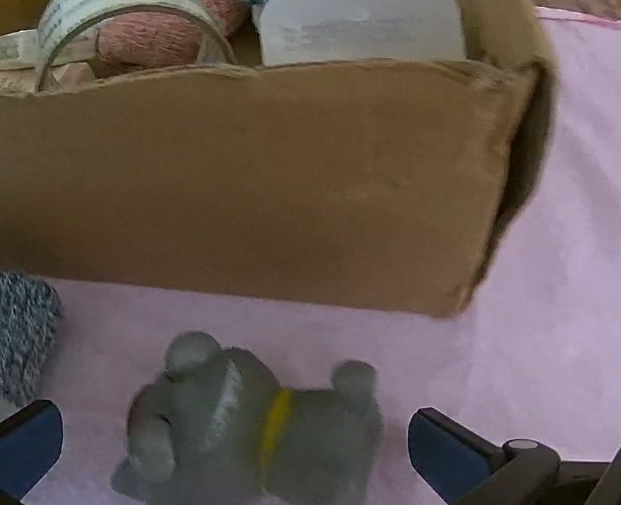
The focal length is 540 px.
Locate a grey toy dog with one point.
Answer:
(247, 431)

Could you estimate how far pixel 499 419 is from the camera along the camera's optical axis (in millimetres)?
157

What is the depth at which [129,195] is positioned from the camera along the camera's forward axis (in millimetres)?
136

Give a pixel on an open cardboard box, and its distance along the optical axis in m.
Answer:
(182, 192), 0.132 m

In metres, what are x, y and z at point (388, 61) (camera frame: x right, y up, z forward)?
(0.015, 0.035, 0.095)

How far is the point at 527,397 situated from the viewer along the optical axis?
16.0cm

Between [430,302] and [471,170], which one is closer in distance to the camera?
[471,170]

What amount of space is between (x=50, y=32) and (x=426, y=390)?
0.186 m

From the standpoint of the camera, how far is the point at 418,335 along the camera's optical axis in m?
0.175

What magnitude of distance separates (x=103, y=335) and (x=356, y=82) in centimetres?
13.4

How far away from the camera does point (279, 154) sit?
0.382 ft

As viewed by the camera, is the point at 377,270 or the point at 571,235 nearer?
the point at 377,270

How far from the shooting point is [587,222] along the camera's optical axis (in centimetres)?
19.5

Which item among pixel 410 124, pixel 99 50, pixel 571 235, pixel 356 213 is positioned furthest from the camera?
pixel 99 50

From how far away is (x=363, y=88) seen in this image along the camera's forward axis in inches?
3.90

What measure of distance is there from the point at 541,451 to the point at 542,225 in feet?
0.413

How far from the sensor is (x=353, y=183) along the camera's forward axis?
0.403 ft

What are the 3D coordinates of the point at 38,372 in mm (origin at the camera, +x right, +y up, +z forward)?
(-90, -40, 160)

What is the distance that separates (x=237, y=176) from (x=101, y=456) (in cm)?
10.5
